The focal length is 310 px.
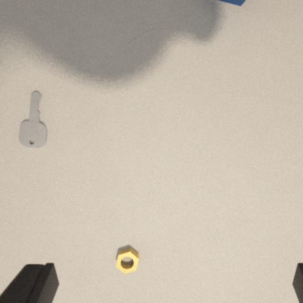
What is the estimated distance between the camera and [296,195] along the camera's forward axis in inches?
11.78

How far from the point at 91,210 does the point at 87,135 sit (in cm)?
7.1

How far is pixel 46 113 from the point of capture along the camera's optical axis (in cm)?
29.0

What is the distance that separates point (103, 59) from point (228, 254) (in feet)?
0.727

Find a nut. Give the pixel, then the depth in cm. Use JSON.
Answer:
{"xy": [127, 266], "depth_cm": 30.4}

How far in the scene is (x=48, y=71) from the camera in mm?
285

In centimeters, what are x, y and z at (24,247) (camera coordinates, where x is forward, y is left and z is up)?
(30.7, 11.9, -9.0)

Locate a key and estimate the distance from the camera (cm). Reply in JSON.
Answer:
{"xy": [33, 125], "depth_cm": 28.8}

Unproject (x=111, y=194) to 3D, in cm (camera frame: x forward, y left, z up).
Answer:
(30.0, 3.7, -4.1)

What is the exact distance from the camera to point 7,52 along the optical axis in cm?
28.3

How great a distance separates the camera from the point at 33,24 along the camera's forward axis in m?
0.280

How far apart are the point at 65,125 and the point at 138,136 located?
0.066 metres

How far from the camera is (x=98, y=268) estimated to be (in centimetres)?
30.9

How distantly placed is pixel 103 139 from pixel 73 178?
0.046 m

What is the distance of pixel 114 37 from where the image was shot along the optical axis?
281mm

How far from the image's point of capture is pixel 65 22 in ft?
0.917
